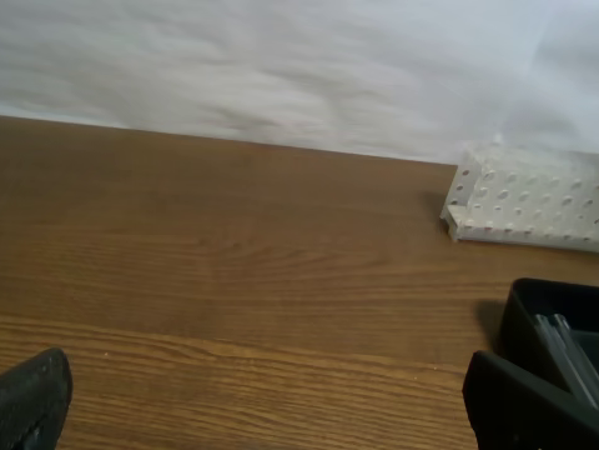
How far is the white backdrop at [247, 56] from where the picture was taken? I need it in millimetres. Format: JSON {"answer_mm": 545}
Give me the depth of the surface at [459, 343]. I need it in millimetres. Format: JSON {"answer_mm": 330}
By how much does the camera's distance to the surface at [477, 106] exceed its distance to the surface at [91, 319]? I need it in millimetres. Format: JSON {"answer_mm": 294}
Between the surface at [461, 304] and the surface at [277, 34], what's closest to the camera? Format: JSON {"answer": "surface at [461, 304]"}
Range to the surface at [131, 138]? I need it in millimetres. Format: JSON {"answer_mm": 573}
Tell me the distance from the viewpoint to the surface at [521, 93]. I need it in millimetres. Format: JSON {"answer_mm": 580}
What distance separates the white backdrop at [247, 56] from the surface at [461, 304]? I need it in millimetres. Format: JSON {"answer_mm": 407}
